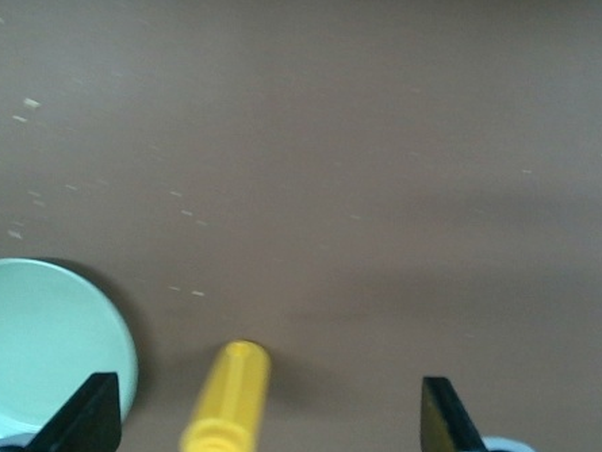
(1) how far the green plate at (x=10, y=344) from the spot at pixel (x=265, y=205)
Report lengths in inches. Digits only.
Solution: 11.0
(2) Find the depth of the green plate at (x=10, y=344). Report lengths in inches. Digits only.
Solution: 19.9
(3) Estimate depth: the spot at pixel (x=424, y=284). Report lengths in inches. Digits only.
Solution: 19.3
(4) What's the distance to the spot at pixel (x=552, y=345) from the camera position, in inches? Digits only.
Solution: 19.6
